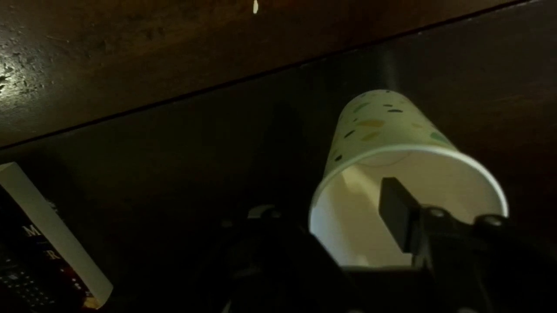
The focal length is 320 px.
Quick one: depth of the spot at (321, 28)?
22 cm
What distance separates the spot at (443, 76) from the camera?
22 cm
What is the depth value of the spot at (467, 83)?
22 cm
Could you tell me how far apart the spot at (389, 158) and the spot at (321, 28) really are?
11 cm
